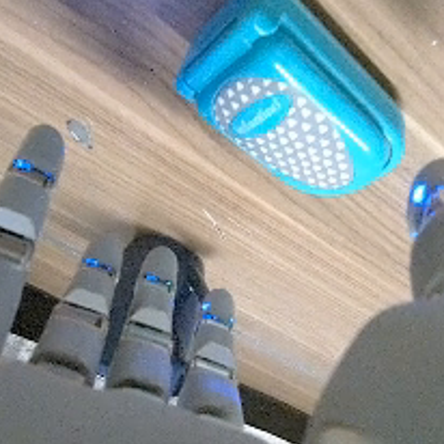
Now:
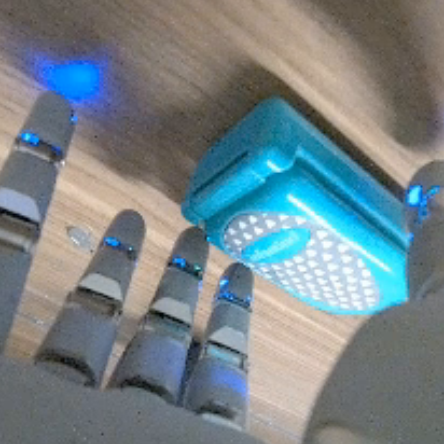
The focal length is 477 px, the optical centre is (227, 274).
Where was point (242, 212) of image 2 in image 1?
[230, 79]
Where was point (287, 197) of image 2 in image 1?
[272, 61]
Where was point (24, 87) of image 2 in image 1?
out of view
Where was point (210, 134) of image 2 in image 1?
[204, 13]
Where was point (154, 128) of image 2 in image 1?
[152, 6]
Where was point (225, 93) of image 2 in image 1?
out of view
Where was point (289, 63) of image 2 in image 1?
out of view
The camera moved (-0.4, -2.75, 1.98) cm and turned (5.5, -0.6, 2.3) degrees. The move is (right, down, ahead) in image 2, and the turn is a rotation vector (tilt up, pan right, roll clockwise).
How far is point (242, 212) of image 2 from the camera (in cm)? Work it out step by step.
Match in image 1: (230, 79)
Lens distortion: small, but non-square pixels can throw off triangulation
Depth ≈ 14.1 cm
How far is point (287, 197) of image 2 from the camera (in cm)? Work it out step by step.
Match in image 1: (272, 61)
Lens distortion: small, but non-square pixels can throw off triangulation
Depth ≈ 13.5 cm
